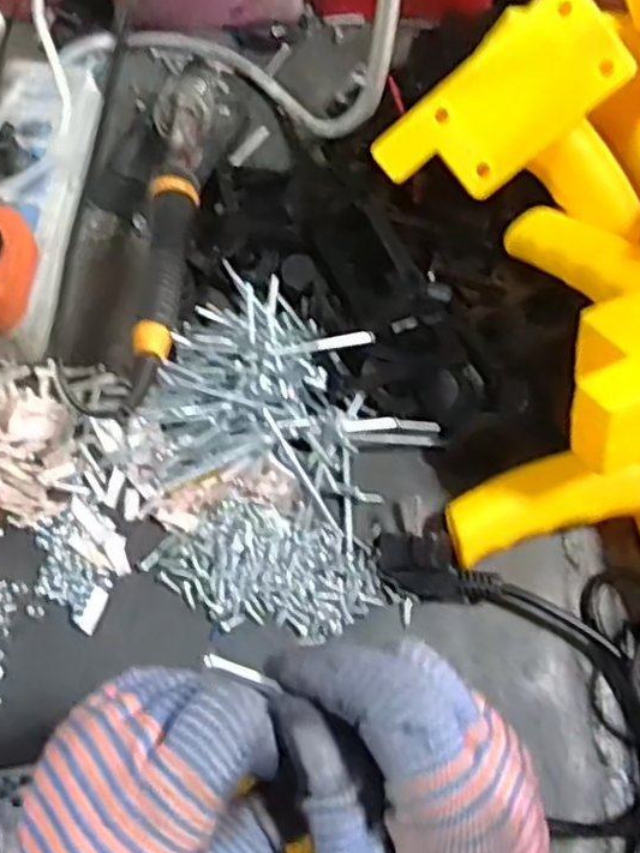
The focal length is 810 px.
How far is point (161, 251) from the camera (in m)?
0.38
